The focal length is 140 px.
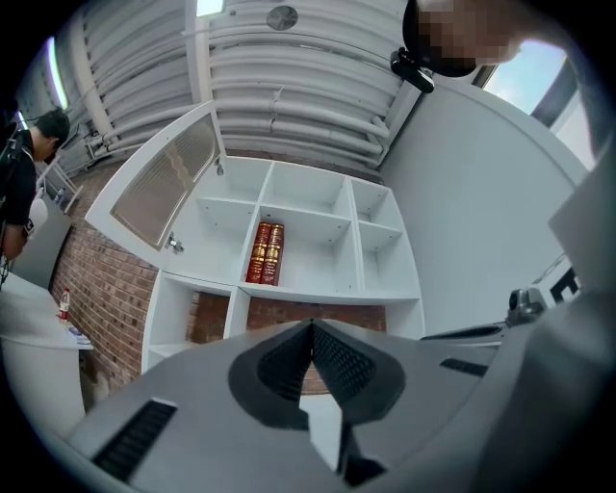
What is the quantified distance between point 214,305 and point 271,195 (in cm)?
66.7

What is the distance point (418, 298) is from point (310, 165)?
4.286 feet

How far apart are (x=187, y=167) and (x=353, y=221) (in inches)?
27.27

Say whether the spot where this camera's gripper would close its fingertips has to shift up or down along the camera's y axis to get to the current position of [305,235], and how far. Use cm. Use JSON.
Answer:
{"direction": "up", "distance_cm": 11.2}

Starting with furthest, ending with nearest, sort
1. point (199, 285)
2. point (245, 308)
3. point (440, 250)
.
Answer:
point (440, 250) > point (245, 308) > point (199, 285)

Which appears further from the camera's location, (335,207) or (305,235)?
(335,207)

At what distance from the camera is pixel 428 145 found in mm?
788

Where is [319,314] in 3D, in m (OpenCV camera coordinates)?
(0.047, 0.339, 0.694)

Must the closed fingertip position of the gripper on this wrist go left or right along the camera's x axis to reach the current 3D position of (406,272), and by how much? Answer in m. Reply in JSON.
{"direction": "right", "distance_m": 0.440}

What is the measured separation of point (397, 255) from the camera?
67.1 cm

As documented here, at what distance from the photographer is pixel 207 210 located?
1.862 ft

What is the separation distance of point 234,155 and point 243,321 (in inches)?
55.25

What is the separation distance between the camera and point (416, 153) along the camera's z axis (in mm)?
921

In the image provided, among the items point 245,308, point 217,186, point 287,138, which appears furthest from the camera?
point 287,138

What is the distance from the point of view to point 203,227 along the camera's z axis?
58.5 cm

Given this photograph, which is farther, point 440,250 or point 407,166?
point 407,166

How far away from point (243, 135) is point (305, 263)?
1.297 metres

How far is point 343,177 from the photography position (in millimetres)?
756

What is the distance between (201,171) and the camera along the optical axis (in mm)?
492

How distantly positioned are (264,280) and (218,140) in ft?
2.283

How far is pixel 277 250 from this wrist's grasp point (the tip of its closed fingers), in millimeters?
463

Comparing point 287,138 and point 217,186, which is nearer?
point 217,186

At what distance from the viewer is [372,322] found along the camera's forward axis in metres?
0.719

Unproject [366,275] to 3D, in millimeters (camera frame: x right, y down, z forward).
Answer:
(314, 160, 769)

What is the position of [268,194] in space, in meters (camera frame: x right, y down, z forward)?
(-0.206, -0.259, 0.683)

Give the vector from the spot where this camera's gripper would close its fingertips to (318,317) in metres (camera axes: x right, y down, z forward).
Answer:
(0.034, 0.298, 0.576)

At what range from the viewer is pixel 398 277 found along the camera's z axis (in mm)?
636
